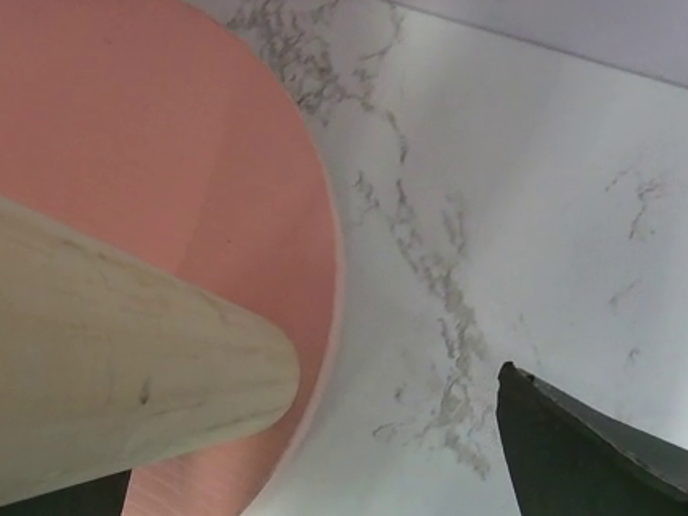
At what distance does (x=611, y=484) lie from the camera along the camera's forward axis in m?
0.09

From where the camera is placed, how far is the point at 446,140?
7.58 inches

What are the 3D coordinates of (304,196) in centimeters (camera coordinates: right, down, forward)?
(-1.2, -1.8, 18.5)

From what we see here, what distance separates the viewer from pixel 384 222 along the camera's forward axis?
0.19 meters

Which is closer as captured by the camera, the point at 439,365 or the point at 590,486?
the point at 590,486

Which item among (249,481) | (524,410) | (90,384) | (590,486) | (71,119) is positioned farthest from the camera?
(71,119)

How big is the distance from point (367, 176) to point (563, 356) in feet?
0.25

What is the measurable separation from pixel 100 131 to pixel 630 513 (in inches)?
6.78

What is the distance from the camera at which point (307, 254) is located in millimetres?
181

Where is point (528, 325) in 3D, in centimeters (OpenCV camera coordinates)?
(5.2, 1.9, 17.9)

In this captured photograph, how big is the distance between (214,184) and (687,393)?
145 millimetres

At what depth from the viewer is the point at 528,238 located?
0.604 ft

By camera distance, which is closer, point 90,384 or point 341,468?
point 90,384

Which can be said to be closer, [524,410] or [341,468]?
[524,410]

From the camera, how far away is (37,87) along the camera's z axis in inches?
7.68

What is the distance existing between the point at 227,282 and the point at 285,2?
0.313ft

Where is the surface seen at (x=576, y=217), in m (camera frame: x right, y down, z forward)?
(0.067, -0.011, 0.184)

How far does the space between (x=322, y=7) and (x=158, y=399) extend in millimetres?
156

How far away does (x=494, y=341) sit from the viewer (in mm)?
180

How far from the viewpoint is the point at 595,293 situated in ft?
0.59

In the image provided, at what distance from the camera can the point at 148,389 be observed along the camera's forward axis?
85 millimetres

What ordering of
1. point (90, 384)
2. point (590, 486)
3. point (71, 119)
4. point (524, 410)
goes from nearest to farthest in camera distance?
point (90, 384) → point (590, 486) → point (524, 410) → point (71, 119)

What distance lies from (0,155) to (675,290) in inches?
7.96
